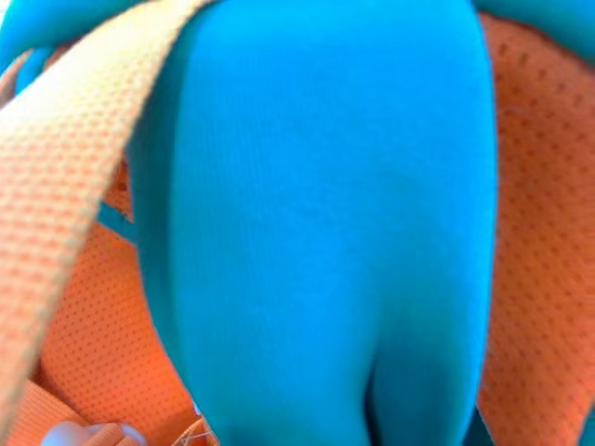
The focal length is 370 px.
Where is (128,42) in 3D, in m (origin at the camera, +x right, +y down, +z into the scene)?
(-0.028, -0.031, 0.062)

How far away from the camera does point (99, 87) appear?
0.185 feet

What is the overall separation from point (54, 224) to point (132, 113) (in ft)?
0.06

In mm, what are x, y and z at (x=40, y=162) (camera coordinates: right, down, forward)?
(-35, -8, 50)

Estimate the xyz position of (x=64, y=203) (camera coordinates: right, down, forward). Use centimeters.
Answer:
(-3.0, -0.3, 4.8)

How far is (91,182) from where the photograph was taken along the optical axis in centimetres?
5.0

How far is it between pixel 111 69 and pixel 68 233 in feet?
0.09

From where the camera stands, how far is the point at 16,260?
0.04 meters

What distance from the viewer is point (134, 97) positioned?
54mm

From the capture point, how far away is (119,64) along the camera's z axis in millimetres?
59

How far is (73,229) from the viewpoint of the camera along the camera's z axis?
49 millimetres

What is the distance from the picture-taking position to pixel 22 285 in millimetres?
42

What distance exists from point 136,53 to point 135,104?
0.47 inches

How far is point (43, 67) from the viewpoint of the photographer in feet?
0.23

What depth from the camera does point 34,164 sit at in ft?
0.16
